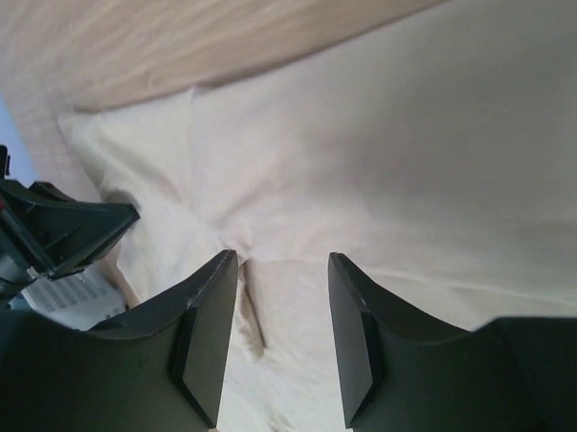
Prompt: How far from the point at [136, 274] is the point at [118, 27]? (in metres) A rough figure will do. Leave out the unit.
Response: 0.27

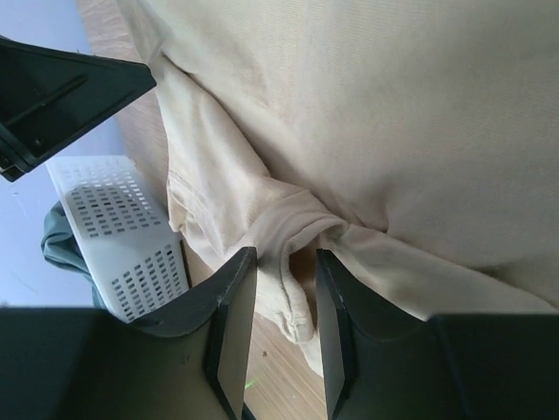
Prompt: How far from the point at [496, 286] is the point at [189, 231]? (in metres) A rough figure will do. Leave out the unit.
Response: 0.23

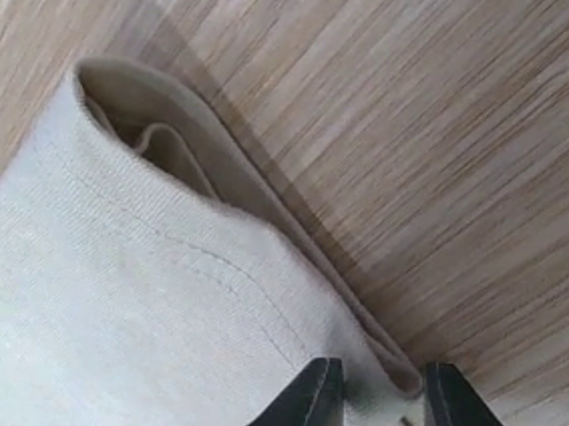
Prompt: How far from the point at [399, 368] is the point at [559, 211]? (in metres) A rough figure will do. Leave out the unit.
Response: 0.05

